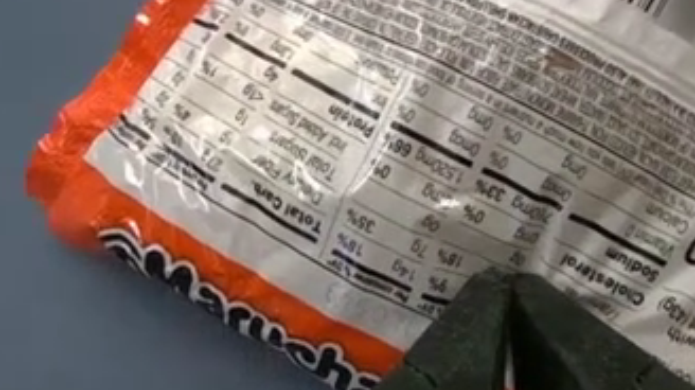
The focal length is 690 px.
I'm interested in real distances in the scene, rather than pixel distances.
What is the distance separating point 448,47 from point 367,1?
0.02 m

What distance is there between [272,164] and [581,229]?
0.05 meters

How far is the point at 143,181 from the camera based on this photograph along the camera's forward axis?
11.9 centimetres

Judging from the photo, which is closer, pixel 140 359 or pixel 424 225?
pixel 424 225

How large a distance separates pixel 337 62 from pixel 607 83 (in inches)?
1.64

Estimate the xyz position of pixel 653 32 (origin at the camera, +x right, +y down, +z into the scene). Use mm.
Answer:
(47, -25, 100)

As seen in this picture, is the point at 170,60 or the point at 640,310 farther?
the point at 170,60

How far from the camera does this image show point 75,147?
129 mm

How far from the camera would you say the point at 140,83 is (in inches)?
4.99

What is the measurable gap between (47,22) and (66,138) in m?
0.05

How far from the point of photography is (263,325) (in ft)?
0.37

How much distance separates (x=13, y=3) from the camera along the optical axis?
0.17 meters

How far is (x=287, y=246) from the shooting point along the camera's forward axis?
0.356ft

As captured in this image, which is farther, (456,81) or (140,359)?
(140,359)

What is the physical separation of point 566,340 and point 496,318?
0.01m

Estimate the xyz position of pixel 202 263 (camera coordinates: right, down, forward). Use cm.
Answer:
(-2.3, 1.1, 11.4)

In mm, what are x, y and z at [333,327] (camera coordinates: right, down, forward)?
(-2, 20, 107)

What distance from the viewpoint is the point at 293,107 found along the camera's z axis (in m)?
0.11

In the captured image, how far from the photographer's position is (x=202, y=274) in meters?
0.11

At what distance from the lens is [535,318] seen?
8.5 cm

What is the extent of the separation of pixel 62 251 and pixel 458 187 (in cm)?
8.0
